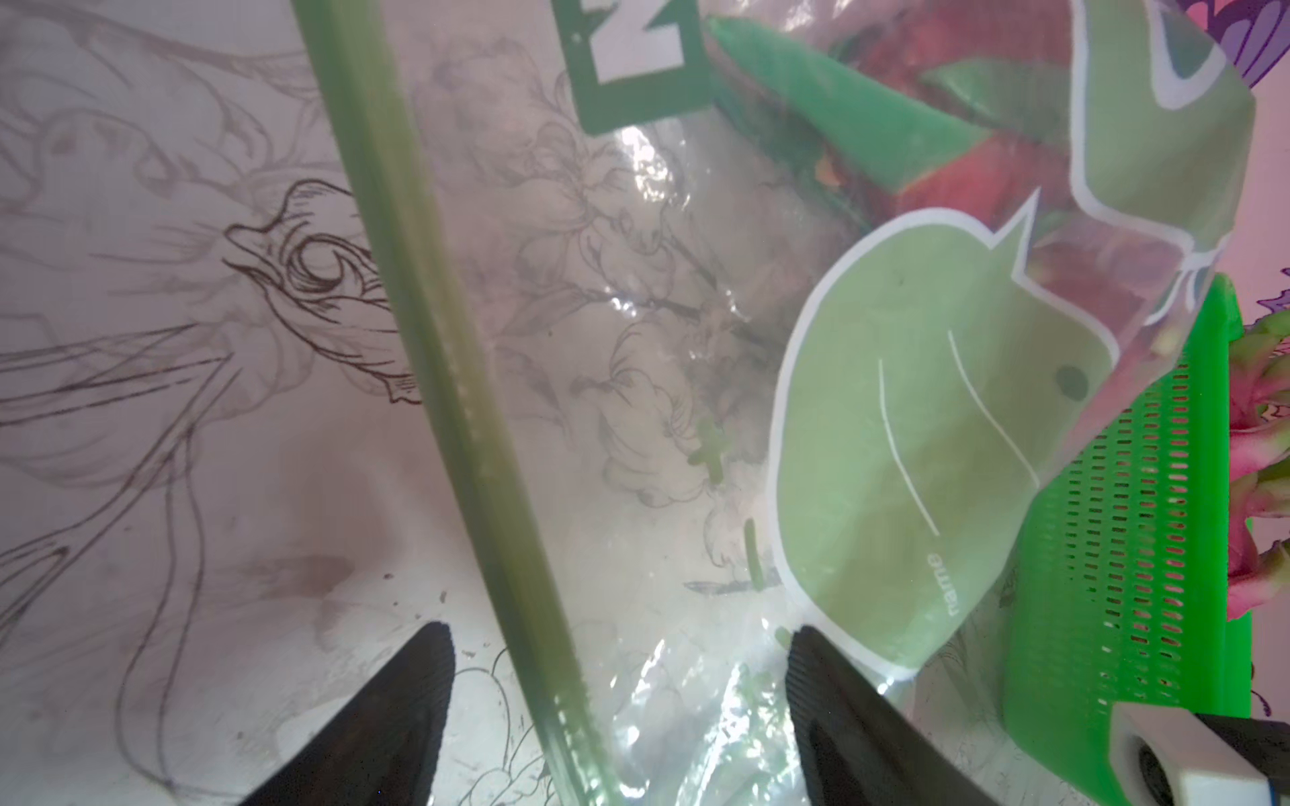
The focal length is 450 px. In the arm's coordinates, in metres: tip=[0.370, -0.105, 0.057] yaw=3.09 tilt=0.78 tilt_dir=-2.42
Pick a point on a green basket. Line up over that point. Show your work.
Green basket: pixel (1122, 631)
Spot straight below the gripper: (541, 589)
Gap right in the image: about 0.366 m
Gap up in the image: about -0.080 m
Image right, in the arm's axes = (cos(yaw), sin(yaw)) = (cos(3.09), sin(3.09)) = (-0.999, 0.052)
Image up, in the arm's axes = (-sin(yaw), cos(yaw)) = (-0.052, -0.999)
Move = gap right * image right + gap up * image up = 0.366 * (-0.999, 0.052) + (-0.080) * (-0.052, -0.999) = (-0.361, 0.099) m
New position = tip + move = (0.370, -0.105) + (-0.361, 0.099) = (0.009, -0.006) m
Length of the move = sqrt((-0.361)^2 + 0.099^2) = 0.374 m
Already lined up (within 0.02 m)? 0.374 >= 0.02, so no
